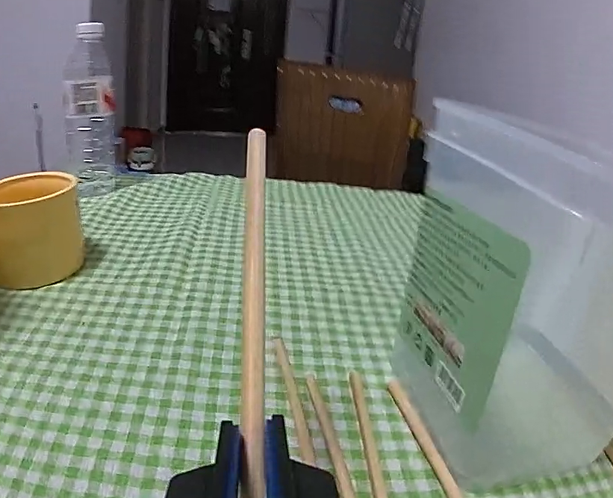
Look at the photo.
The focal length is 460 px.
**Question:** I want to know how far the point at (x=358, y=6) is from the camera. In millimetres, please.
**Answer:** about 2723 millimetres

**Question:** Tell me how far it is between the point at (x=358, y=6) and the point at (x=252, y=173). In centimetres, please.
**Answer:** about 302.7 centimetres

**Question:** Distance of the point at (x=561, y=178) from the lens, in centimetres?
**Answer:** about 15.1 centimetres

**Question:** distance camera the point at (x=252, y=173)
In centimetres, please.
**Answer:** about 17.2 centimetres

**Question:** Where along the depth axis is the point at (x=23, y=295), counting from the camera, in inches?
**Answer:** about 12.6 inches

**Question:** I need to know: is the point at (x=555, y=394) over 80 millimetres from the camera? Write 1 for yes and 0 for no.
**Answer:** 1

